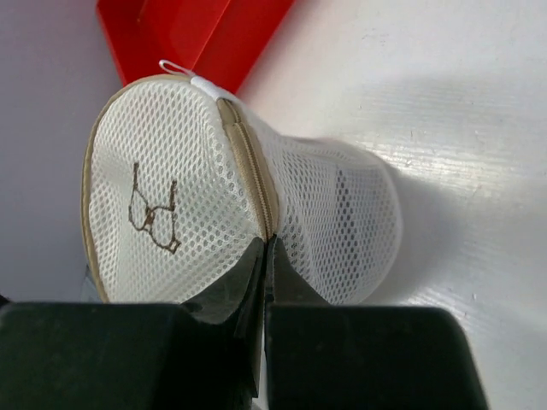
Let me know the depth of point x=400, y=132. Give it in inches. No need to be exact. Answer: 11 in.
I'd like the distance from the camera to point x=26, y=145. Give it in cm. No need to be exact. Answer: 61 cm.
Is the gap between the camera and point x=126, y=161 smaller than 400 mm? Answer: Yes.
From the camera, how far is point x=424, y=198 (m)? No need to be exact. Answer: 0.26 m.
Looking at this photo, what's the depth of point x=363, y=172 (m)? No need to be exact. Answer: 0.24 m.
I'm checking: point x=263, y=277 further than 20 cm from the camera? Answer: No.
